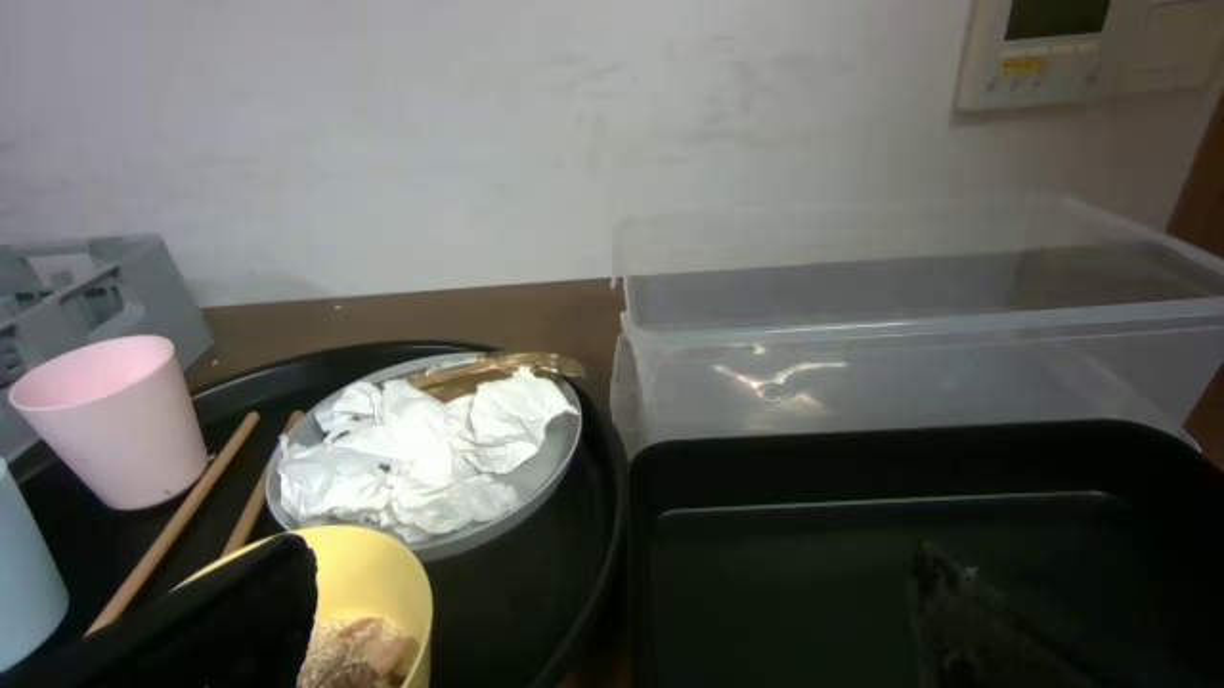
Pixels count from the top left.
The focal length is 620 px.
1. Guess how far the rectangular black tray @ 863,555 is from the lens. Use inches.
11.8 in
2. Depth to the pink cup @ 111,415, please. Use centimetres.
32.6 cm
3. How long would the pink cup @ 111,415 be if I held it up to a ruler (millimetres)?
103 mm
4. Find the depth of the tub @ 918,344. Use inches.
11.7 in
